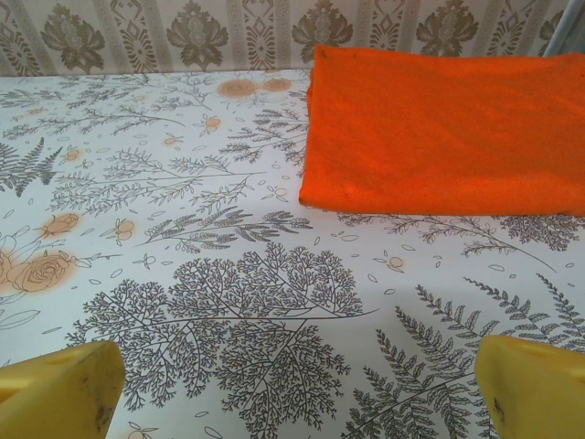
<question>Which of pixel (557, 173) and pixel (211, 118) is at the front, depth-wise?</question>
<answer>pixel (557, 173)</answer>
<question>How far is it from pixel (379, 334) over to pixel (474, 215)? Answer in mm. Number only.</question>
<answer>111</answer>
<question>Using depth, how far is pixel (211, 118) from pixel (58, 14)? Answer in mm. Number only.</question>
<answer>227</answer>
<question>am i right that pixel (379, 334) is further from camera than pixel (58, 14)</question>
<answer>No.</answer>
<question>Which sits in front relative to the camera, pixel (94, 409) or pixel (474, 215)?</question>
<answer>pixel (94, 409)</answer>
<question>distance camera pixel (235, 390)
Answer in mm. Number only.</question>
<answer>165</answer>
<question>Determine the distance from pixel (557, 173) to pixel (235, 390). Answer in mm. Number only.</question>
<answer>241</answer>
